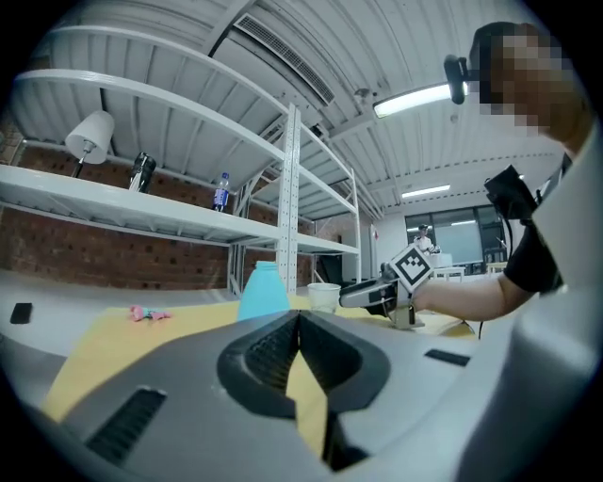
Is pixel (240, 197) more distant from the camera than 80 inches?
no
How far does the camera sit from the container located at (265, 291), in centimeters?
15.8 centimeters, roughly.
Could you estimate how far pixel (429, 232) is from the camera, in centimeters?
365.7 centimeters from the camera.
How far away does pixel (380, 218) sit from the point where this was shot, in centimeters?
452.9 centimeters, roughly.
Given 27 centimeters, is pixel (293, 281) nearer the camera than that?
no
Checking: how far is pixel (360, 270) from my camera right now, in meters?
I'd estimate 1.333 meters.
